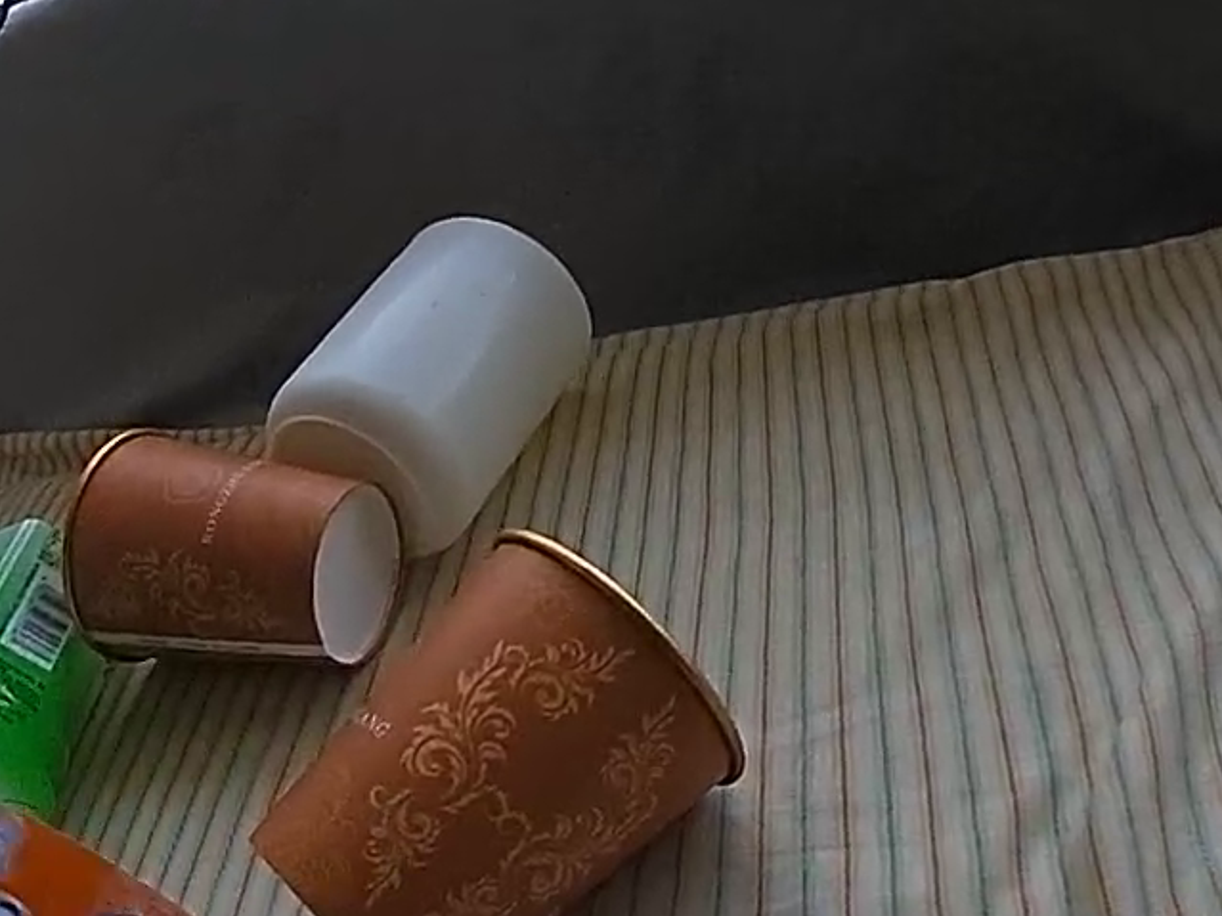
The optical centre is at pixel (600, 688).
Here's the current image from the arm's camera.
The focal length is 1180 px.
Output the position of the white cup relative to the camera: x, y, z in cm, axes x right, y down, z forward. [-5.5, -6.0, 32.7]
